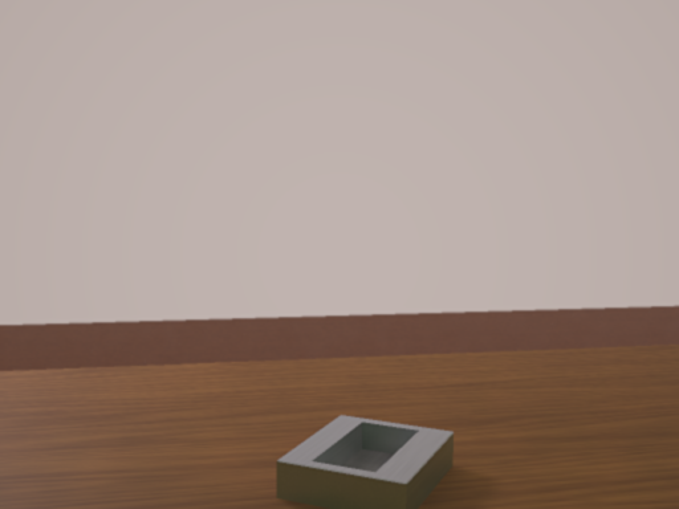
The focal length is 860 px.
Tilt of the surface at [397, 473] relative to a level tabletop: 1°
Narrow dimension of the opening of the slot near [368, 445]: 3 cm
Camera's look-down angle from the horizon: 7°
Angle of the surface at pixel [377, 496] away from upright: 0°
